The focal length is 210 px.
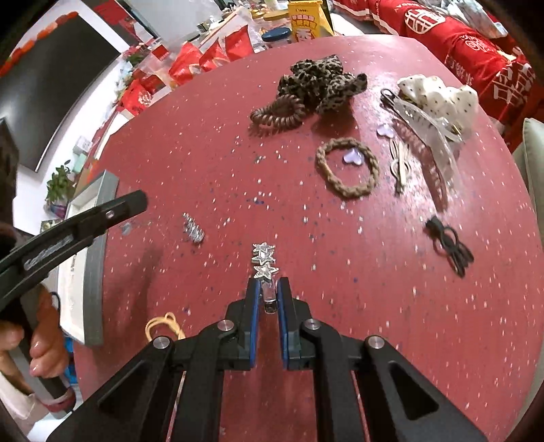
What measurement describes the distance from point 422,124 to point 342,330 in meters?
0.18

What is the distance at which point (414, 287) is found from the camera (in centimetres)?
11.9

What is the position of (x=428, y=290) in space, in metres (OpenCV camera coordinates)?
(0.118, 0.042, 0.113)

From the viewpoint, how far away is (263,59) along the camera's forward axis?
0.863 ft

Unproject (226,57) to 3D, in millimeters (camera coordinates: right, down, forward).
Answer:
(-119, -527, 460)

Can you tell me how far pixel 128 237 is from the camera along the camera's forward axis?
0.24m

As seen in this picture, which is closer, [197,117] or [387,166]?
[387,166]

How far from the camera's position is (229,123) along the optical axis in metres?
0.23

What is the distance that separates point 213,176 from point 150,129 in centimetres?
23.7

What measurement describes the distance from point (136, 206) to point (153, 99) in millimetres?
2445

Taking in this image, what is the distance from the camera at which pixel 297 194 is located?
17.2 cm

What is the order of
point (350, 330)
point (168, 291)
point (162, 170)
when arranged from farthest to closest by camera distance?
point (162, 170) → point (168, 291) → point (350, 330)

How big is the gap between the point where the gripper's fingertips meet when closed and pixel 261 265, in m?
0.03

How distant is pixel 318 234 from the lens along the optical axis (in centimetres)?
15.6

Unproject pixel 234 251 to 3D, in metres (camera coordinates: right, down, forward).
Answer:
(-0.027, 0.016, 0.177)

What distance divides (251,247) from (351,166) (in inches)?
4.31

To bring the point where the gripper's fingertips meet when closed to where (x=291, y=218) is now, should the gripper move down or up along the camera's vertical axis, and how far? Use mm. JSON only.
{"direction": "up", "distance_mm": 47}

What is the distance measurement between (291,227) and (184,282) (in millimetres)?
113

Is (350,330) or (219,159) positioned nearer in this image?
(350,330)

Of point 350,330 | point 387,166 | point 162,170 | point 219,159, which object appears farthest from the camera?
point 162,170

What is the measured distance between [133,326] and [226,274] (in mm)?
149

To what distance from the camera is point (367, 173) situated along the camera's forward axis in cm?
15.5

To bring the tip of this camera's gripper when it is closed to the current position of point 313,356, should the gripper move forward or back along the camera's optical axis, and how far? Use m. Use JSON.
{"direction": "back", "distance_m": 0.068}

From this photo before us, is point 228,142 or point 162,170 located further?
point 162,170

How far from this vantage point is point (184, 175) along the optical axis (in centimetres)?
23.0

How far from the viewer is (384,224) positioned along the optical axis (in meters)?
0.14

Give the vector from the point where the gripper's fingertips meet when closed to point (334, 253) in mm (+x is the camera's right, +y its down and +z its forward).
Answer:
(49, -21, 18)
